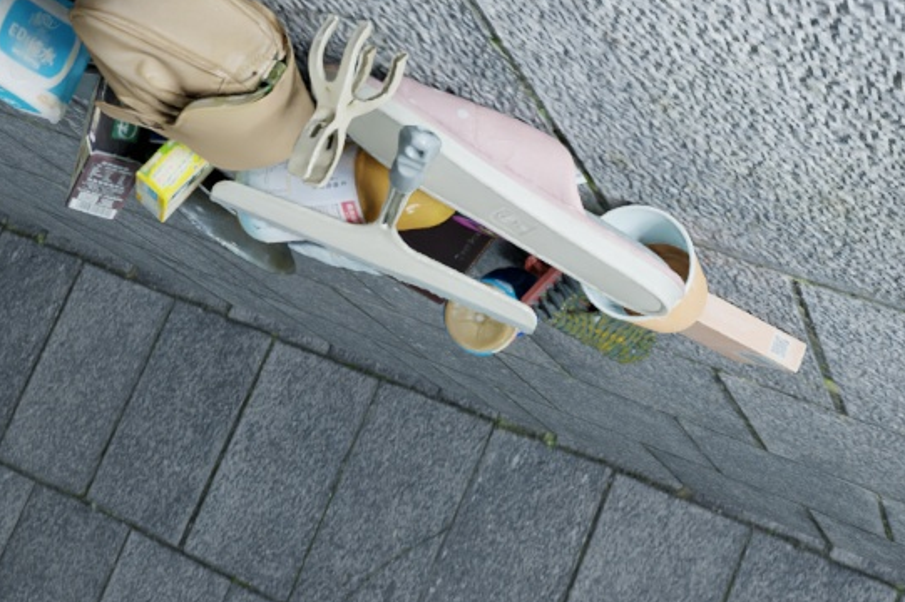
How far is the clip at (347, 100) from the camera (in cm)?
92.1
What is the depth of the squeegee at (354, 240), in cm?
97.7
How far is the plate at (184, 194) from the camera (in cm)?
132.4
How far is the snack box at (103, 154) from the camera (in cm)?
118.0
